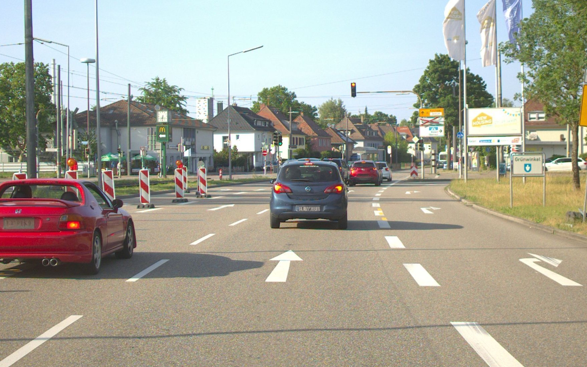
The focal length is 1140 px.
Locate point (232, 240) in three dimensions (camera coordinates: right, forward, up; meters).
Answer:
(-1.14, 21.16, -1.04)

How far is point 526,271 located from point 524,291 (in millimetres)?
2429

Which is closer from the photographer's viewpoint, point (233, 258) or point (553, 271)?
point (553, 271)

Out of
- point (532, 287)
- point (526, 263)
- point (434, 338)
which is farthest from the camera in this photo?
point (526, 263)

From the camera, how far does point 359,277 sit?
48.6 feet

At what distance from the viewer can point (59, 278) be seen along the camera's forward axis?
555 inches

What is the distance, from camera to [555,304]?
12205 millimetres

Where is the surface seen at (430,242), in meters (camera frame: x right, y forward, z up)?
(2.49, 20.81, -1.08)

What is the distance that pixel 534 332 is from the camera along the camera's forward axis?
1018cm

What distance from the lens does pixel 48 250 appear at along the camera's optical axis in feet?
43.8

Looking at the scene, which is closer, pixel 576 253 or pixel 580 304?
pixel 580 304

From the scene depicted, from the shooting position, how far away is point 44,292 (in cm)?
1282

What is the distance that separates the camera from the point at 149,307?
38.4 ft

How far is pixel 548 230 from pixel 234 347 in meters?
17.0

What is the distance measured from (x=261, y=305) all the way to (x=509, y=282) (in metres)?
3.87

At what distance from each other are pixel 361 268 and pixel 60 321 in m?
6.24

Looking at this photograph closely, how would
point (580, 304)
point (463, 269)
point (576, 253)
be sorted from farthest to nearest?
point (576, 253) > point (463, 269) > point (580, 304)

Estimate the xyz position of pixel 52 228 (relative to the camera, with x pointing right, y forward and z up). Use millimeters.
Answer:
(-2831, 13380, -529)

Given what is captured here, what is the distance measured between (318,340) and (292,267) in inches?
245

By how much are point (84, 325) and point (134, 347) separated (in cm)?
146

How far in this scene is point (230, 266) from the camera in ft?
52.6

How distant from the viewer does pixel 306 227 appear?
2527cm
